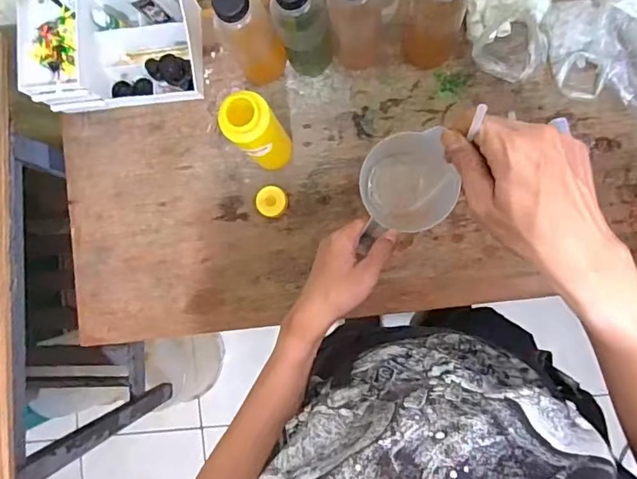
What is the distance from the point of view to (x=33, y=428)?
4.332ft

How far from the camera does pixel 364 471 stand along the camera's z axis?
285 mm

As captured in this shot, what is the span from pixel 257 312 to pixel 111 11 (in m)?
0.493

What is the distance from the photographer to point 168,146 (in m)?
0.754

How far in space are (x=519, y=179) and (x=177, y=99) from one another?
55.1cm

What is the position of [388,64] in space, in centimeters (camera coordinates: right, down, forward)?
(9.8, -24.7, 71.4)

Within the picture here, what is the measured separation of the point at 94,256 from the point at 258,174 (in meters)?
0.280

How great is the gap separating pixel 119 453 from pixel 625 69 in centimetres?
150.7

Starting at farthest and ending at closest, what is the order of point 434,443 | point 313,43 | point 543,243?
point 313,43
point 543,243
point 434,443

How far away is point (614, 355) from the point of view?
0.350 meters

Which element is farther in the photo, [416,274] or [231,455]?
[416,274]

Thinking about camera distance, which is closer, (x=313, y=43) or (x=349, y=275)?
(x=349, y=275)

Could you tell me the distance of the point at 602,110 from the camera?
0.680 metres

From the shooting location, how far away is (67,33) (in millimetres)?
673

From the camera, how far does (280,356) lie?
19.26 inches

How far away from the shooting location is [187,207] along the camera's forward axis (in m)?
0.736

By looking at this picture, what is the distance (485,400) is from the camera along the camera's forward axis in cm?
33.5

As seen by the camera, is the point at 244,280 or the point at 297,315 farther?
the point at 244,280

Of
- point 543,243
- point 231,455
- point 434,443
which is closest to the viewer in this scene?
point 434,443

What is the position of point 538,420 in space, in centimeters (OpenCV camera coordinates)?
(14.8, 12.2, 34.1)

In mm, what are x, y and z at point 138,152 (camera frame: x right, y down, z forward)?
(-274, -131, 752)

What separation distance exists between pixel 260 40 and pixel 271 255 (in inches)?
11.27

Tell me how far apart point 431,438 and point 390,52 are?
0.561 meters
